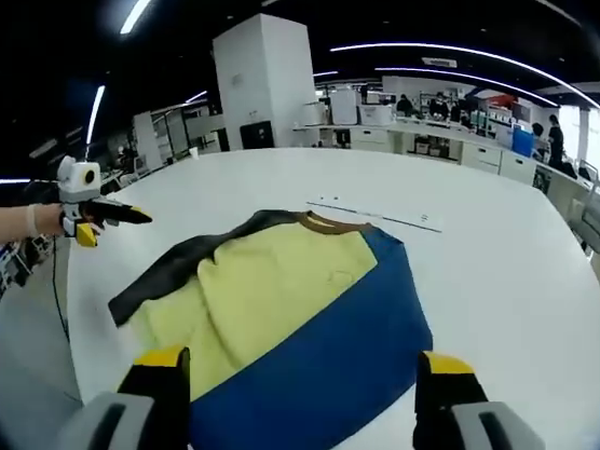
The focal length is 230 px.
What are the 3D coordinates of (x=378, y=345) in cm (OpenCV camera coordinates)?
(7.3, 11.0, 17.9)

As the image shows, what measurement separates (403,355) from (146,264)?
445mm

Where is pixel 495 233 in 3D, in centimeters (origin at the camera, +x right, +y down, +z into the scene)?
(38.4, 0.6, 32.5)

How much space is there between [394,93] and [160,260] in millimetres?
6901

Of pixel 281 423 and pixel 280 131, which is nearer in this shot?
pixel 281 423

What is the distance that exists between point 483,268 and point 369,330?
8.78 inches

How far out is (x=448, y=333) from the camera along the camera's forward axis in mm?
184

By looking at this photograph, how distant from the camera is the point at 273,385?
0.15 metres

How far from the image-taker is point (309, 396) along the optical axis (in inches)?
5.69

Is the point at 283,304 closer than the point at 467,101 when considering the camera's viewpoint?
Yes

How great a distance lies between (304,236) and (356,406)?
0.885 ft

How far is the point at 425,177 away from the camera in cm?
61.7

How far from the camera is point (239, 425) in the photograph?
0.385 ft

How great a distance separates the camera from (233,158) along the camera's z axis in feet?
3.94

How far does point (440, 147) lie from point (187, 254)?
4697 millimetres

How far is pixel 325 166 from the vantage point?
777 mm

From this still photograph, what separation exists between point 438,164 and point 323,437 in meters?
0.92

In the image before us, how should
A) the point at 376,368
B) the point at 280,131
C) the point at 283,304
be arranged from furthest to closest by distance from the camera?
the point at 280,131
the point at 283,304
the point at 376,368

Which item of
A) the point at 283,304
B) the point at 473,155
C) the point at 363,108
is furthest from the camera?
the point at 363,108

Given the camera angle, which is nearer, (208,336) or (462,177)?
(208,336)

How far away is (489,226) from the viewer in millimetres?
349

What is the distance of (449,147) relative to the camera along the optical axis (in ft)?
11.59

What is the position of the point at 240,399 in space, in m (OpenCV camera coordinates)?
(-0.048, 0.137, 0.136)
